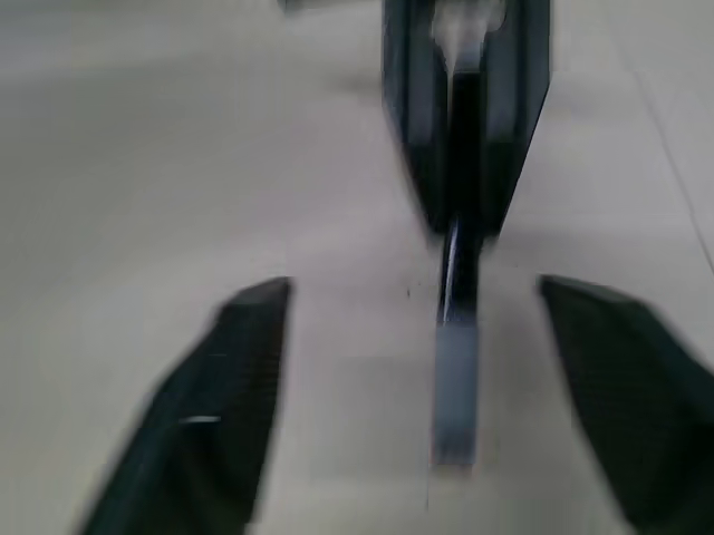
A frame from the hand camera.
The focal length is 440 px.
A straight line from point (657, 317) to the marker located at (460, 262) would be 5.5 cm long.
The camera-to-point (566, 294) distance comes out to 9.0 cm.
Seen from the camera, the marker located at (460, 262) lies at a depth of 12.1 cm.
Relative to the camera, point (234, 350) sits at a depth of 6.8 cm.
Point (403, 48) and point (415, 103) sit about 1.4 cm from each other.
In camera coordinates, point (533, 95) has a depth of 10.1 cm.
